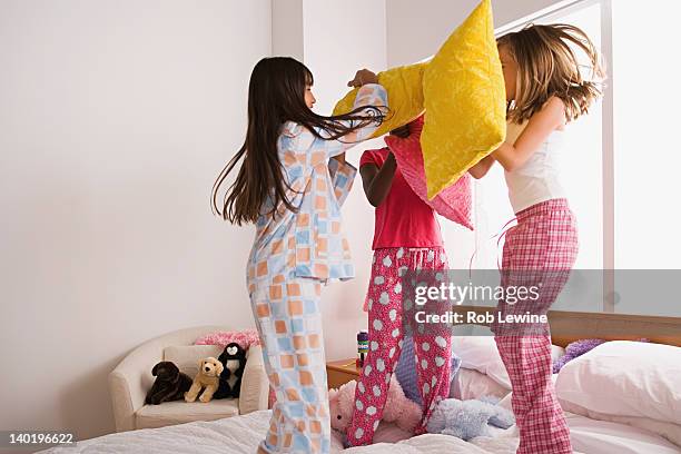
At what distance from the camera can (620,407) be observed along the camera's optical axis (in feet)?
5.86

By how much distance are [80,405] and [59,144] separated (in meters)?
1.24

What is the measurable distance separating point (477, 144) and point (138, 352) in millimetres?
2129

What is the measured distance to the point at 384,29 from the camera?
358cm

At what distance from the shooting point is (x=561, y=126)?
5.11 ft

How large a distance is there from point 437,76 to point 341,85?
193 cm

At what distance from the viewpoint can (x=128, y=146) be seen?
3104mm

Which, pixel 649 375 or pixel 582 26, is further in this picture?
pixel 582 26

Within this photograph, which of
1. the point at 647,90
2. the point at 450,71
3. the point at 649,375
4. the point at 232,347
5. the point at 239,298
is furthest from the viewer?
the point at 239,298

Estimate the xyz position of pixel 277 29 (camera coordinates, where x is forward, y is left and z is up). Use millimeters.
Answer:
(3553, 361, 1136)

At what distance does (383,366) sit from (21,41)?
222 cm

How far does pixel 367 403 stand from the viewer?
6.72 feet

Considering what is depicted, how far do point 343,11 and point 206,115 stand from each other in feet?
3.14

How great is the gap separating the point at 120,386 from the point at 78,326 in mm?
460

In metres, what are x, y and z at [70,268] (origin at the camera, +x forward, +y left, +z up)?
(2.92, 1.27, -0.20)

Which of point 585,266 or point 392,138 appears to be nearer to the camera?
point 392,138

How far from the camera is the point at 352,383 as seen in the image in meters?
2.29

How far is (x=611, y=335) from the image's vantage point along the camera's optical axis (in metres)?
2.32

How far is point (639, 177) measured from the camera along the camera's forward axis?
239 cm

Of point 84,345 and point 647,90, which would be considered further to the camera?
point 84,345

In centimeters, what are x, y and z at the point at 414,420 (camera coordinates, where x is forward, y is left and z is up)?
(211, -25, -66)

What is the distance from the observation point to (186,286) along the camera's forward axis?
10.7ft

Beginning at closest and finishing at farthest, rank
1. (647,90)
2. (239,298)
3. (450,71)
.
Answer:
(450,71), (647,90), (239,298)
